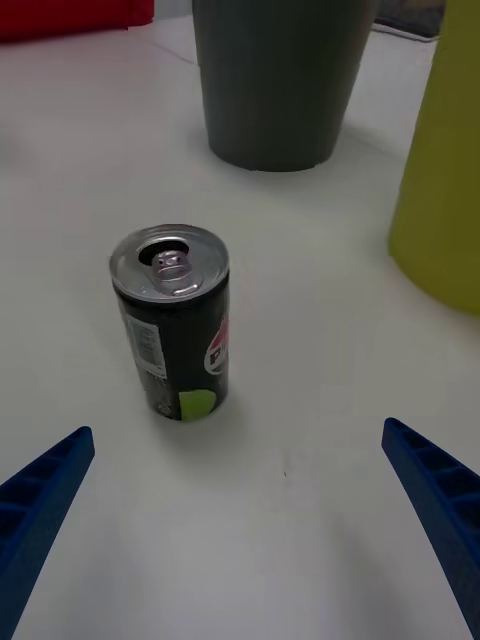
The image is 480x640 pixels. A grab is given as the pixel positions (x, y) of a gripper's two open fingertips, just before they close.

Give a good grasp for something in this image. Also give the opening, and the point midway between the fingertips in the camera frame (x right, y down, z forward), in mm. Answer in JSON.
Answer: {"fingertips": [[96, 313], [248, 299]], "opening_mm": 74, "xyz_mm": [-30, -8, 194]}

